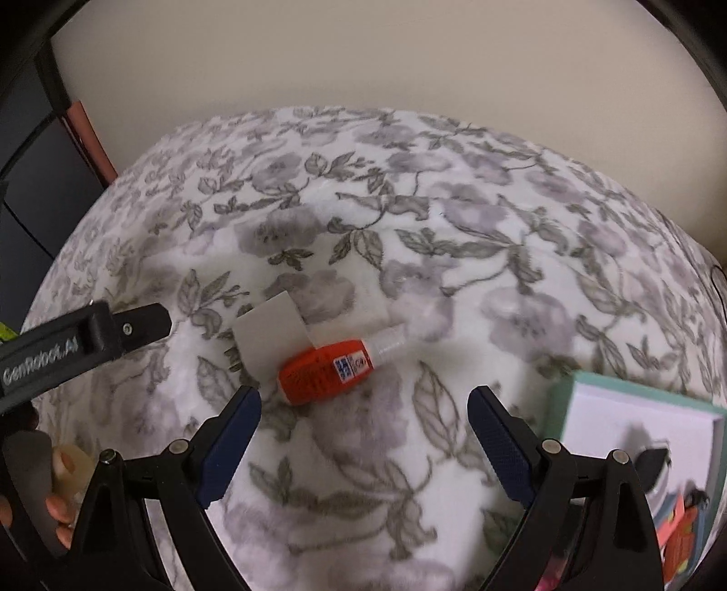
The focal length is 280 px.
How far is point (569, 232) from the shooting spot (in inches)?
7.58

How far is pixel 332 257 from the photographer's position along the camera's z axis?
20.4cm

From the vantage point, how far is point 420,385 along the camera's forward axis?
0.509ft

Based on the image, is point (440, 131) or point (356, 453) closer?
point (356, 453)

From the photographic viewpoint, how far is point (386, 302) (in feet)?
0.596

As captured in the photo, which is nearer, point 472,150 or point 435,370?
point 435,370

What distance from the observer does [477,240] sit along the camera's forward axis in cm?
19.5

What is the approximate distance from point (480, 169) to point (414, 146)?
0.259 feet

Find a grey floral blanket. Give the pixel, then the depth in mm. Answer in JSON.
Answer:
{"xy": [455, 237], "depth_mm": 198}

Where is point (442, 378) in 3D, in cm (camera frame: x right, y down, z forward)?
(4.7, 3.9, 15.5)

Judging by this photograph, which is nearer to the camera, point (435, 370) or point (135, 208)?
point (435, 370)

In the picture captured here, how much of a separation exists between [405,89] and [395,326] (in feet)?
1.152

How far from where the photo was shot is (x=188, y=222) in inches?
9.91

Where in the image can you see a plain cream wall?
(364, 59)

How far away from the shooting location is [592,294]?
6.47 inches

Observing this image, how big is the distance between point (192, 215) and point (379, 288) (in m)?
0.232

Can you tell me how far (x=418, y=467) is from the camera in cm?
13.4

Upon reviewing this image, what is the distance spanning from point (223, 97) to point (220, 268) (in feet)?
1.583

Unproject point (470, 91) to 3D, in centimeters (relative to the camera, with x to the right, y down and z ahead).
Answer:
(14.5, -29.5, 26.5)
